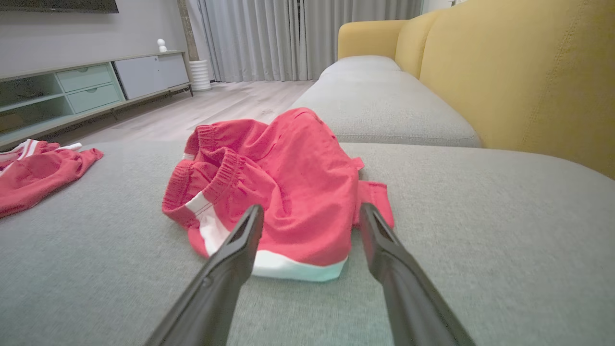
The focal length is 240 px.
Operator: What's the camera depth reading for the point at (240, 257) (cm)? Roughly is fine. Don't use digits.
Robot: eight centimetres
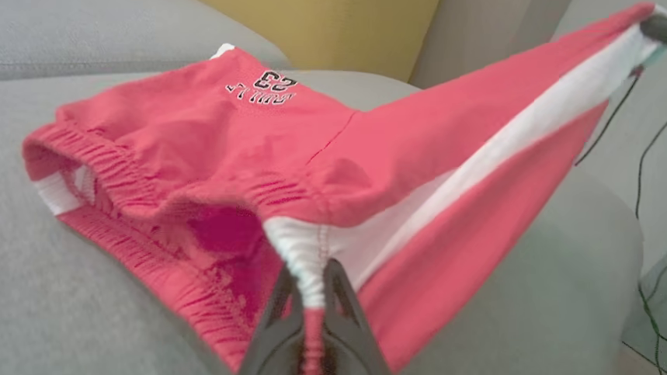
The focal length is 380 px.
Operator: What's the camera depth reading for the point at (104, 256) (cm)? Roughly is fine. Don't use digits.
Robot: seventeen centimetres
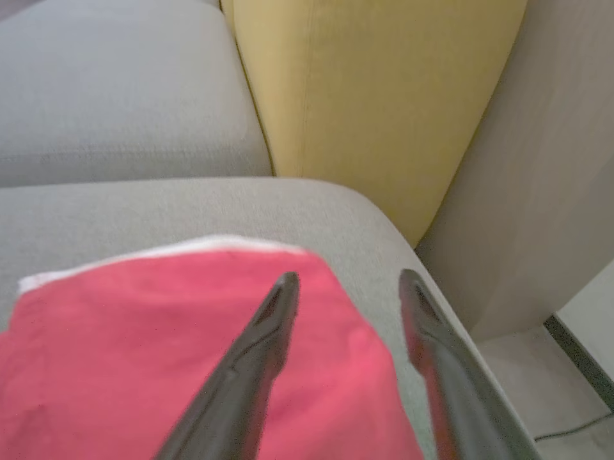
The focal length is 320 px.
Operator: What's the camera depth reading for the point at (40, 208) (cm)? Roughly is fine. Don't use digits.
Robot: twenty-nine centimetres
